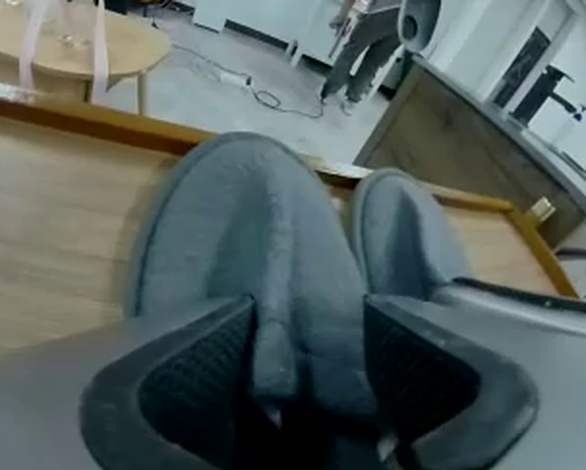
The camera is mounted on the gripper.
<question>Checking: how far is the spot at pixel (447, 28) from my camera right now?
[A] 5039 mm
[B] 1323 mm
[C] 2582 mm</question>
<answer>C</answer>
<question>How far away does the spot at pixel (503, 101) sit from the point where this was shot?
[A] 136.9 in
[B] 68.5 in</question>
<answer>A</answer>
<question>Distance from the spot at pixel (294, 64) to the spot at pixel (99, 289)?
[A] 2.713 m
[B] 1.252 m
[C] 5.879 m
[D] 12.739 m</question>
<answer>A</answer>
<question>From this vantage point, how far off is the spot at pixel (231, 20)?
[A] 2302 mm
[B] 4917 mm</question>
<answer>A</answer>
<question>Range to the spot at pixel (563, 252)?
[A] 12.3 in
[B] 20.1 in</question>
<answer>A</answer>
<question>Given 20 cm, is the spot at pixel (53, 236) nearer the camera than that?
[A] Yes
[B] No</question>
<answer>A</answer>
